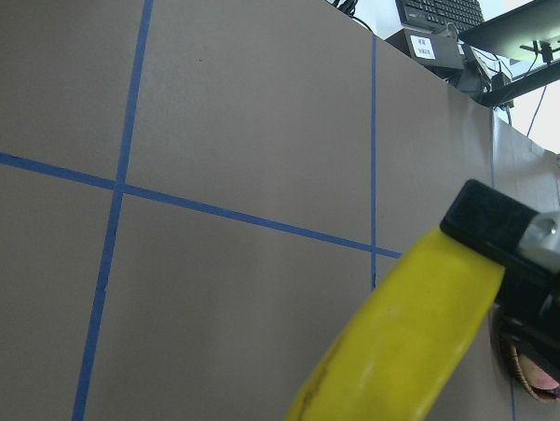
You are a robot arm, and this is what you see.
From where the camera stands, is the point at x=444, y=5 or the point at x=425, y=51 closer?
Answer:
point at x=425, y=51
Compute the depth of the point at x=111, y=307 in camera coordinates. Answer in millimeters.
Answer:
418
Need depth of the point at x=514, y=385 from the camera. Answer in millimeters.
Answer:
855
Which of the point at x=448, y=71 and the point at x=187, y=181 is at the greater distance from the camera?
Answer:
point at x=448, y=71
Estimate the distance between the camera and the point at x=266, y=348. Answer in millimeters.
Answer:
518
